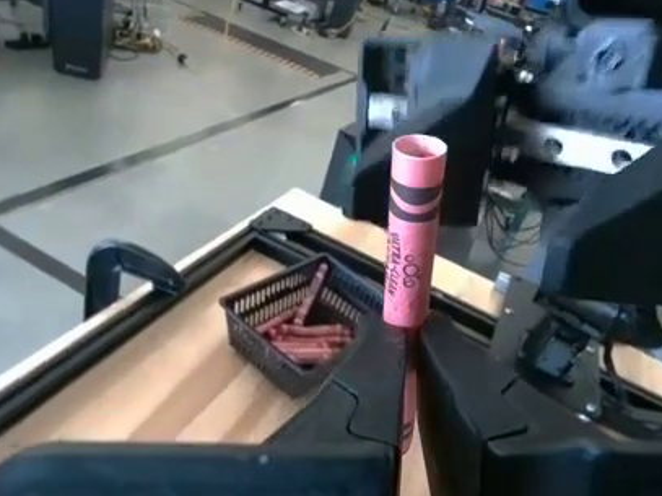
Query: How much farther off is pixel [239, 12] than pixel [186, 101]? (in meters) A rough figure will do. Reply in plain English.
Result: Estimated 1.9 meters.
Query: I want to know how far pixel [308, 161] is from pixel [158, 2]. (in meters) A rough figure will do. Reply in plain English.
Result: About 2.9 meters.
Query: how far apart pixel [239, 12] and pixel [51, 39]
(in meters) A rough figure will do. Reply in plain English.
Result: Best guess: 2.6 meters.
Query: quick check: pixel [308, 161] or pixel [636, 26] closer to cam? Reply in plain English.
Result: Pixel [636, 26].
